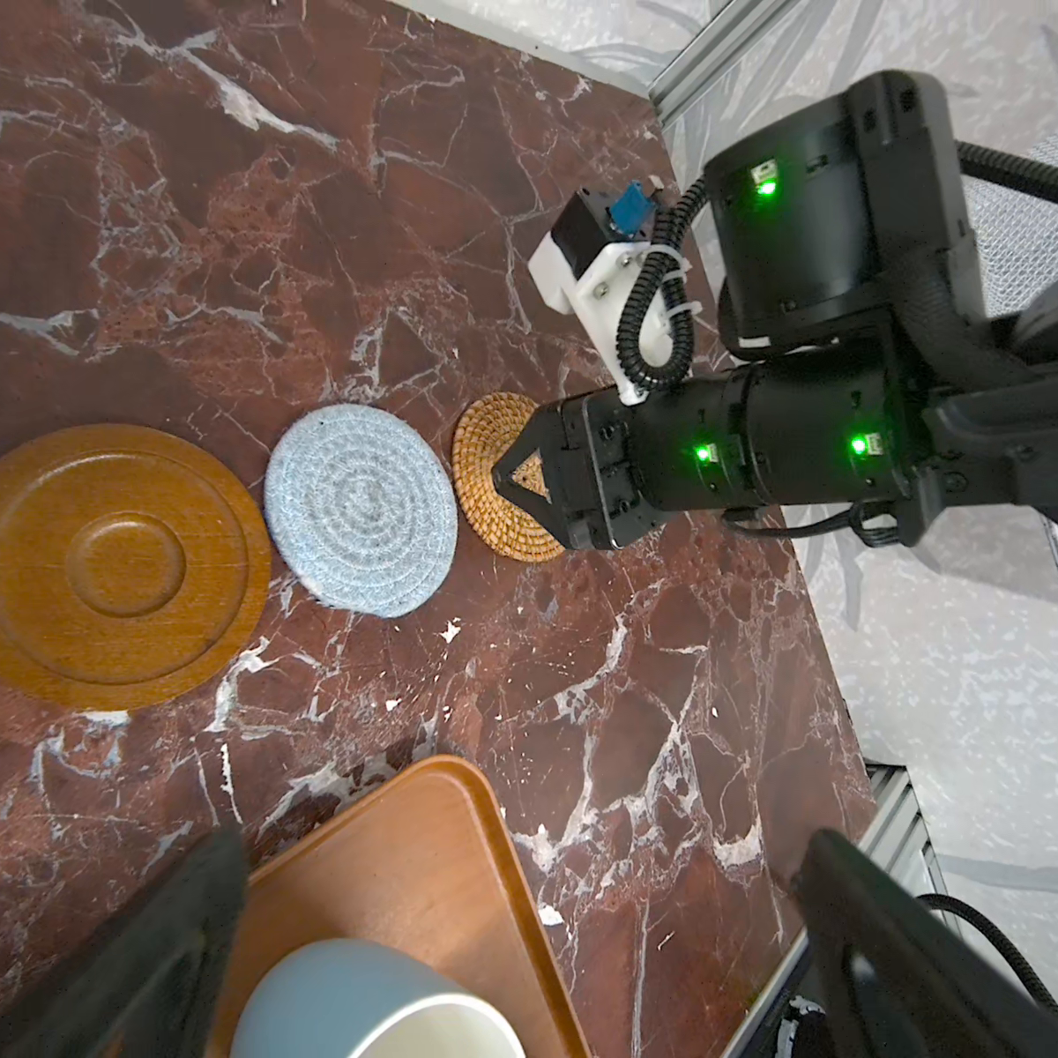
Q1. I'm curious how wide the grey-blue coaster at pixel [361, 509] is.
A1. The real width of the grey-blue coaster at pixel [361, 509] is roughly 10.3 centimetres.

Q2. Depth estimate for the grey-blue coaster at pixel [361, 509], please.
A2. The distance between the camera and the grey-blue coaster at pixel [361, 509] comes out to 31.1 centimetres.

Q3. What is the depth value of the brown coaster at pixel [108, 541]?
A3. The z-distance from the camera to the brown coaster at pixel [108, 541] is 24.2 centimetres.

